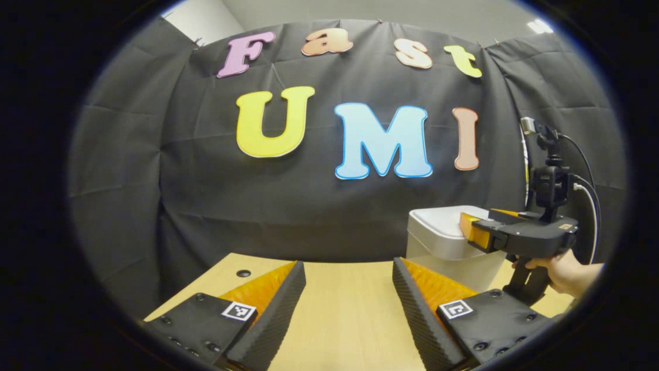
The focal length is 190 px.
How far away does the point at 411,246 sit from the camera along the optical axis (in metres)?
0.436

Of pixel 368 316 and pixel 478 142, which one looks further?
pixel 478 142

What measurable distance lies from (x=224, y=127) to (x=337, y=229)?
0.716 metres

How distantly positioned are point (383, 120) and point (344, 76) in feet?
0.957

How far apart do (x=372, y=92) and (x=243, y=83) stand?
2.029 ft

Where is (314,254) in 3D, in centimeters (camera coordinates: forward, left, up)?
(76.1, 6.8, -33.9)

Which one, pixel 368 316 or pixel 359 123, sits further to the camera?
pixel 359 123

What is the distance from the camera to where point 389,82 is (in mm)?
700

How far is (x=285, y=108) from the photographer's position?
2.398ft

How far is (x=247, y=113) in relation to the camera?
0.719 meters

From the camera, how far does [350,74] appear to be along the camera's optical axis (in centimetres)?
70.7

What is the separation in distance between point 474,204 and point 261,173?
99.8 centimetres

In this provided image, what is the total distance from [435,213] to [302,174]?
1.651 feet

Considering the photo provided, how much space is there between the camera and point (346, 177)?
72.3 cm

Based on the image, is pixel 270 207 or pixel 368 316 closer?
pixel 368 316

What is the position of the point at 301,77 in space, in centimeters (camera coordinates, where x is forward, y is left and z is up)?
(71.7, 13.6, 55.4)

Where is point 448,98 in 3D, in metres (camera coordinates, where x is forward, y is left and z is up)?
(0.684, -0.568, 0.482)

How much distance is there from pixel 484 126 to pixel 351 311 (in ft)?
3.607

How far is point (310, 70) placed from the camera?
2.341 ft

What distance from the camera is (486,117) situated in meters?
0.681

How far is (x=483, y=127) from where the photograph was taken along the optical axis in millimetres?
688
